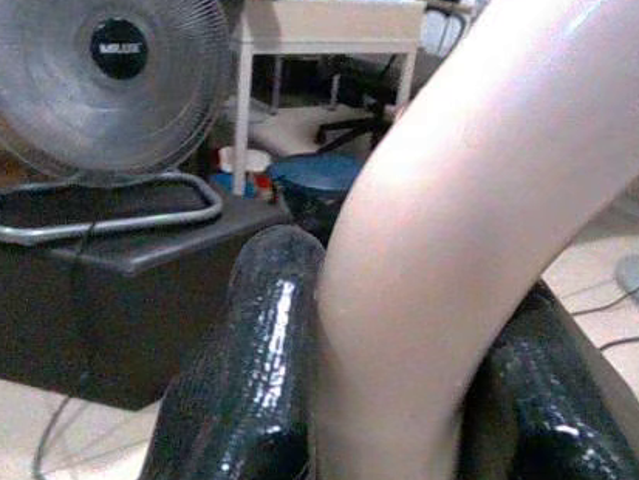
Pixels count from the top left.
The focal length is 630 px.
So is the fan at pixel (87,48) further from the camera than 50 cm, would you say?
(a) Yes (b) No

(a)

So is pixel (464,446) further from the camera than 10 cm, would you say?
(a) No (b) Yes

(a)

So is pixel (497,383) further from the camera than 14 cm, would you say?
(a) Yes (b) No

(b)

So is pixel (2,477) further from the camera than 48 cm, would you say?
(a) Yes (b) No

(a)

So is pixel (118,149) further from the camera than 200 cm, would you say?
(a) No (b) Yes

(a)

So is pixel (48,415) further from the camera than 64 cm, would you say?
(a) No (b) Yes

(b)

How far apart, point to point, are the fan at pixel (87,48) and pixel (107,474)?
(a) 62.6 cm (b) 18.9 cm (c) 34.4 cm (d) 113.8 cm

(a)

